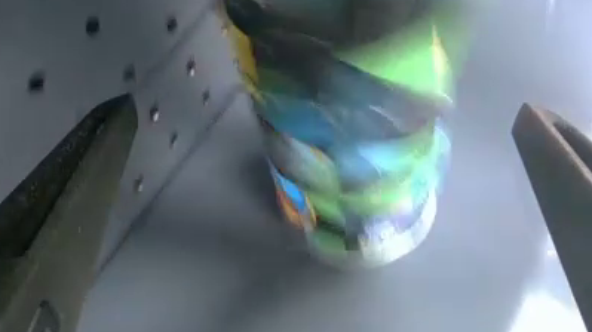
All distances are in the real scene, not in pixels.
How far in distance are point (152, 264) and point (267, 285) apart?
0.051m

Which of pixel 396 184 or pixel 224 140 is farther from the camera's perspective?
pixel 224 140

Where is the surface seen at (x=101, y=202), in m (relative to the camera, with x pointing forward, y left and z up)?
(0.106, 0.041, -0.008)

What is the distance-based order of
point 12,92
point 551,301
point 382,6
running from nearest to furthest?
point 382,6 → point 12,92 → point 551,301

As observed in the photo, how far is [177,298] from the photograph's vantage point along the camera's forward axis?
20.7cm

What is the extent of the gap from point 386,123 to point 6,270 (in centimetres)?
8.7

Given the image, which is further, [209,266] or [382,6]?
[209,266]

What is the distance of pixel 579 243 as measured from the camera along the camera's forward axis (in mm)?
101

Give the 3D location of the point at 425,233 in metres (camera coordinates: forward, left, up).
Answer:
(0.208, -0.054, -0.028)

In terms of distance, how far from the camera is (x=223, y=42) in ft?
0.725

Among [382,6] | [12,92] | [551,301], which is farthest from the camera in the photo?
[551,301]

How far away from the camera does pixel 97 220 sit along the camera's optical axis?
10.5 cm

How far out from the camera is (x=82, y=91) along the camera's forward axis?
158 millimetres

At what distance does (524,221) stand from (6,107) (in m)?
0.195

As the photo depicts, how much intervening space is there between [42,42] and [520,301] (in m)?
0.189

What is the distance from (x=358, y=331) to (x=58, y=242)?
0.447 feet

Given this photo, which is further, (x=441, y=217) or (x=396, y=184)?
(x=441, y=217)

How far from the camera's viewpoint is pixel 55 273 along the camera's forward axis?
8.6cm

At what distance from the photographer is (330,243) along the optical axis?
18.8cm

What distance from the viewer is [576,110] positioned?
0.232 metres

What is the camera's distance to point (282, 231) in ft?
0.713

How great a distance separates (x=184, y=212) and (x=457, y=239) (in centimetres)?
11.8

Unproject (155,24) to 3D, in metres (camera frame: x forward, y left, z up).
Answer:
(0.177, 0.051, 0.052)
